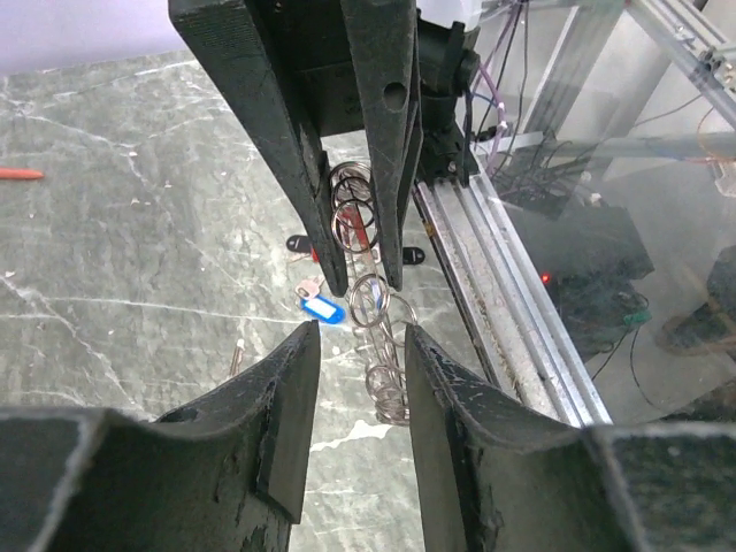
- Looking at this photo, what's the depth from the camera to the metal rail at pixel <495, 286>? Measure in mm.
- ~485 mm
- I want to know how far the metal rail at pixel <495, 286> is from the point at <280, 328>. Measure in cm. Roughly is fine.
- ~23 cm
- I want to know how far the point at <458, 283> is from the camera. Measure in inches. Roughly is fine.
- ~19 in
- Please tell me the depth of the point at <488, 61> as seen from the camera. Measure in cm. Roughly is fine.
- ~70 cm
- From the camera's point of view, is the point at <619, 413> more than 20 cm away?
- yes
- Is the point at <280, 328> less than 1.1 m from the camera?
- yes
